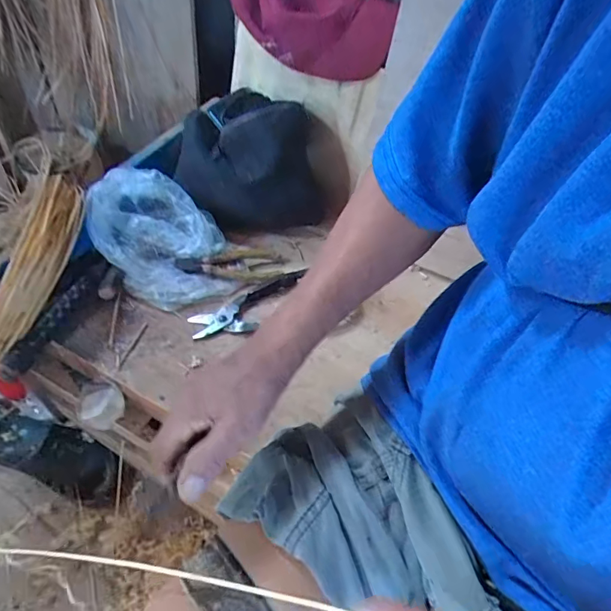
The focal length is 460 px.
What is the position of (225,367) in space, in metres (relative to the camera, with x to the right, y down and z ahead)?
(-0.060, 0.047, 0.347)

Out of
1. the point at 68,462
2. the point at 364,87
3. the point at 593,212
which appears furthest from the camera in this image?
the point at 68,462

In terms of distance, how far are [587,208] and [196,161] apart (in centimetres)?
57.7

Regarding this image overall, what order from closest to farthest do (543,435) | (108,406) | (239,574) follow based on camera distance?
(543,435), (239,574), (108,406)

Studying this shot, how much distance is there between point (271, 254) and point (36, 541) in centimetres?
56.7

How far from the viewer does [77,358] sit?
581 mm

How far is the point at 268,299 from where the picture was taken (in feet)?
2.081

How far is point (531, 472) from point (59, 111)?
112.9 cm

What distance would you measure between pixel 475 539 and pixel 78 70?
3.367 feet

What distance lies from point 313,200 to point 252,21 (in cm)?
28.8

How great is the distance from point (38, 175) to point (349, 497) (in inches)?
34.21

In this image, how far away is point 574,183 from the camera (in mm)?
210

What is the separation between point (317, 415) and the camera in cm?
52.7

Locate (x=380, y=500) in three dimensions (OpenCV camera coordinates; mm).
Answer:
(56, 145, 342)

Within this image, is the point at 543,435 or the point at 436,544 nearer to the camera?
the point at 543,435

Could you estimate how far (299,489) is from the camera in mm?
344

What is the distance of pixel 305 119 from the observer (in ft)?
2.295

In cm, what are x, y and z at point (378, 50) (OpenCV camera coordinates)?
(11.5, -40.2, 72.6)

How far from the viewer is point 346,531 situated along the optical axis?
33.4cm

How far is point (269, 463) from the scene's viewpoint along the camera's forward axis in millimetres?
383

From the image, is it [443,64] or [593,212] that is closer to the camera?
[593,212]

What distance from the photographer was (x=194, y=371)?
1.852 ft
